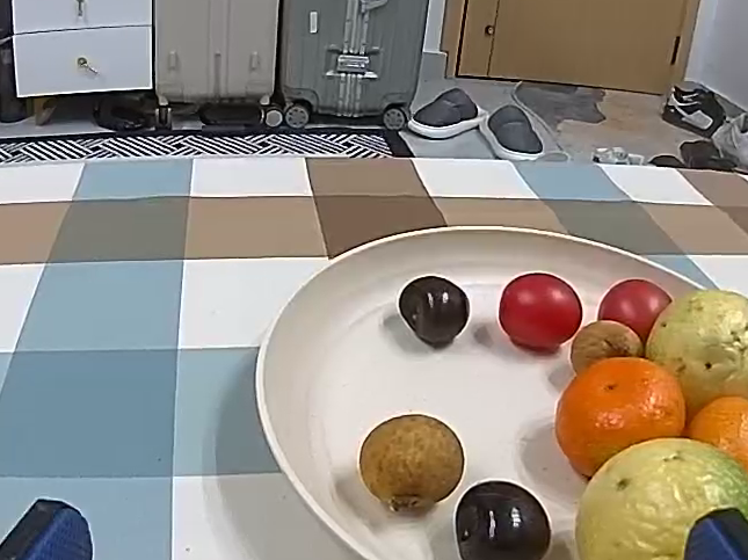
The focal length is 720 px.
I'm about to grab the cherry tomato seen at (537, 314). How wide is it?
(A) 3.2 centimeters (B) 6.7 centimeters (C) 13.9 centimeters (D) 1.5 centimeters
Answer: A
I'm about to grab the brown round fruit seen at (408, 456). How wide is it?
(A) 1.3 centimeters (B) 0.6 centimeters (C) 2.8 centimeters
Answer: C
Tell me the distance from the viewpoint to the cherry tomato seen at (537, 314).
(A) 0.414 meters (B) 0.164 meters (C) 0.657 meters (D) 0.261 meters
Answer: D
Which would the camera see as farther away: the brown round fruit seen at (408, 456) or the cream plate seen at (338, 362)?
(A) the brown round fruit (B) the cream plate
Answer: B
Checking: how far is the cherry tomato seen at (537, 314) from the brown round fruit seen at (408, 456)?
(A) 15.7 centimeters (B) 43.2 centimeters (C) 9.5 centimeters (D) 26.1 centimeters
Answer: C
